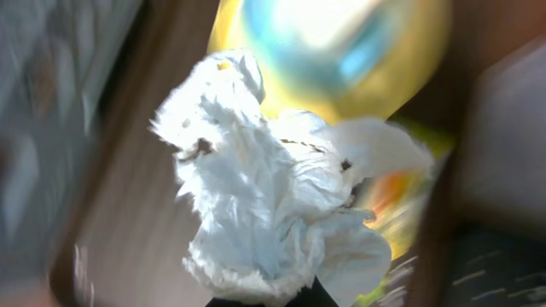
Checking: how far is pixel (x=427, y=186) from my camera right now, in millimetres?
238 mm or so.

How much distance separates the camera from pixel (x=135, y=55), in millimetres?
It's 273 mm away.

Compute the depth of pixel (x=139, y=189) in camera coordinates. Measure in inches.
That's 10.3 in.

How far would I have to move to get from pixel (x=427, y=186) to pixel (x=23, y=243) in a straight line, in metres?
Around 0.335 m, point to point.

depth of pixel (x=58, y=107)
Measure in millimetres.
It's 215 mm away.

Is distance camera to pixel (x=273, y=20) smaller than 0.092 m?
no

